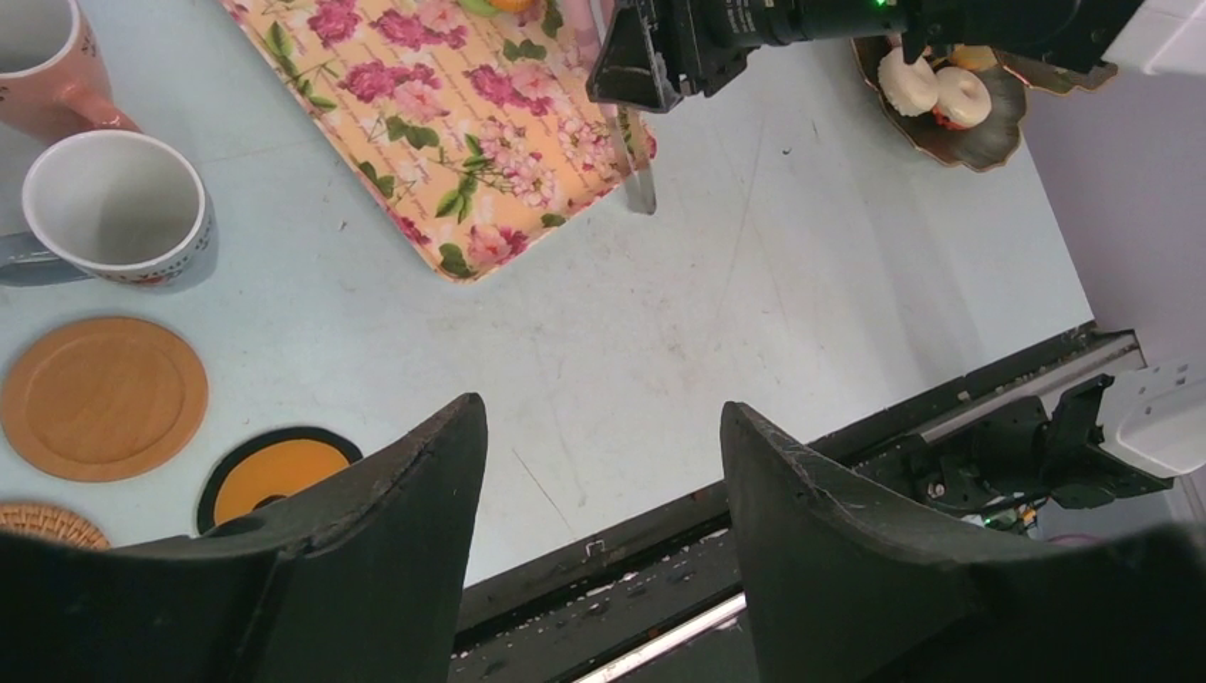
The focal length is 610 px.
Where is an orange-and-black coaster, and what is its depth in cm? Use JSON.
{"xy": [295, 456], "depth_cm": 36.3}
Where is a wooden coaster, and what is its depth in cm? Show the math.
Position in the image: (107, 387)
Endpoints: (103, 319), (103, 480)
Size in the image = 480 - 319 = 161 px
Real size: about 8.7 cm
Depth = focal length * real size / size in the image = 610 * 8.7 / 161 = 33.0 cm
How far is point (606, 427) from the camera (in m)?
0.444
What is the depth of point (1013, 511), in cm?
58.1
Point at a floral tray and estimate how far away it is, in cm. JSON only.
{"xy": [441, 91], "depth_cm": 44.0}
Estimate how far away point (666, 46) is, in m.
0.351
